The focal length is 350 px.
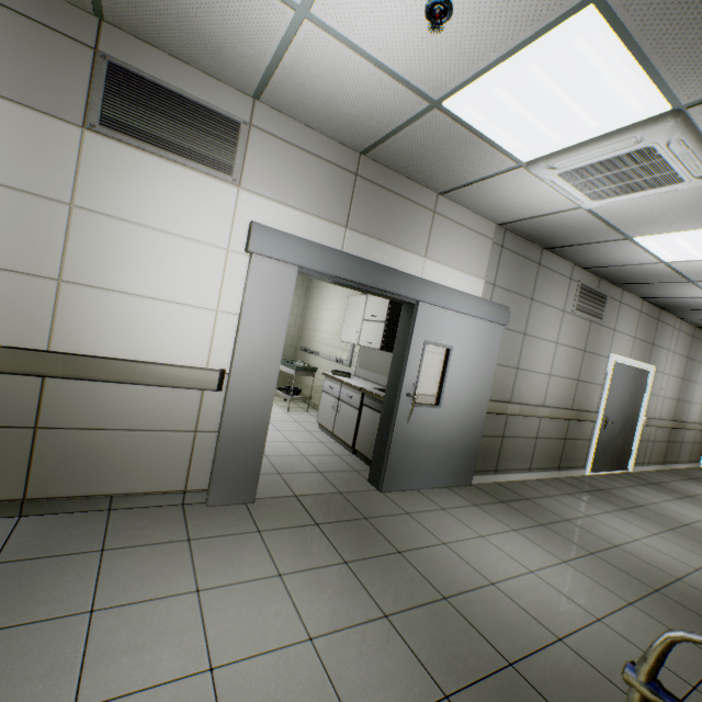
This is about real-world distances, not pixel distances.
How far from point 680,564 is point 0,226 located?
20.8 feet

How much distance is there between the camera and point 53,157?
2.23 meters

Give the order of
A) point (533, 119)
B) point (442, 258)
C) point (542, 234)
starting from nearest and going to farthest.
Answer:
1. point (533, 119)
2. point (442, 258)
3. point (542, 234)

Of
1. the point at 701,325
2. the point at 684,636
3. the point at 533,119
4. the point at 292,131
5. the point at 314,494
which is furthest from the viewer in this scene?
the point at 701,325

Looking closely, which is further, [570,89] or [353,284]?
[353,284]

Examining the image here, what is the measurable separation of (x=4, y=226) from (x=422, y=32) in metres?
2.70

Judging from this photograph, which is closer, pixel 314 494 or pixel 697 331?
pixel 314 494

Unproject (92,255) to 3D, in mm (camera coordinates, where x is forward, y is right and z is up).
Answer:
(2391, -1759, 654)

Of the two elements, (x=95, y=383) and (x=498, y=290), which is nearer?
(x=95, y=383)

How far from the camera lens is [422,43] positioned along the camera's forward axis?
196 centimetres

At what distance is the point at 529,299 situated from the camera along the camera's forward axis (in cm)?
481

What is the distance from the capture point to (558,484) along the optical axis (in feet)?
17.6

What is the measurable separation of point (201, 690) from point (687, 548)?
507 cm

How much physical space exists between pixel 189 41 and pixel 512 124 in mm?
2232

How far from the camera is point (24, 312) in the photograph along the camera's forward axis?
2.26 m

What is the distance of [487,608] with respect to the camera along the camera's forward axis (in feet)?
7.72

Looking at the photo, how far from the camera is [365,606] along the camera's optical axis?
216 centimetres

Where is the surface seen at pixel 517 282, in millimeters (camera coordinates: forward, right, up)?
(4637, 2195, 906)

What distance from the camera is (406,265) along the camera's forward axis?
371 cm

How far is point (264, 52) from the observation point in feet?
7.36

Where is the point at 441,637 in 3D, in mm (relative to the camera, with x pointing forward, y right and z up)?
(2033, 524, -1662)

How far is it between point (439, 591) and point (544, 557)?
1347 millimetres

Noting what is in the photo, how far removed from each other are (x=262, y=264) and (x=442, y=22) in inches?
74.2
